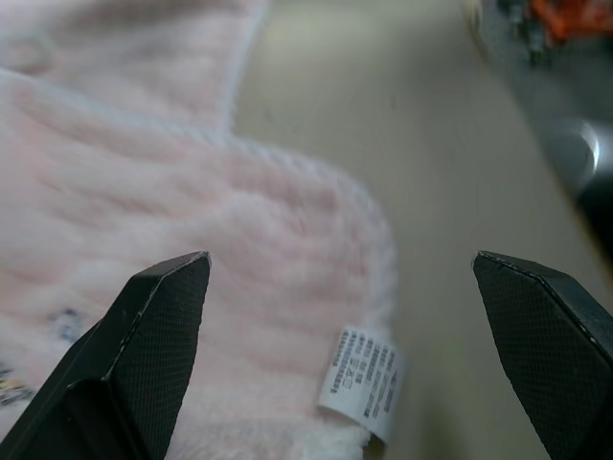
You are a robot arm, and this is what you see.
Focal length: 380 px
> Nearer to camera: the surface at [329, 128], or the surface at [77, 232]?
Should be the surface at [77, 232].
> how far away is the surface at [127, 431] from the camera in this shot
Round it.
Close to 2 inches.
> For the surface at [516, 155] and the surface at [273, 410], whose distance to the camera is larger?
My answer is the surface at [516, 155].
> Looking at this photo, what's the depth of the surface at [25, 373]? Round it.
It's 4 inches away.
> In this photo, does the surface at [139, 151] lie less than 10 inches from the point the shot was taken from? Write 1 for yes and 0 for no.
1
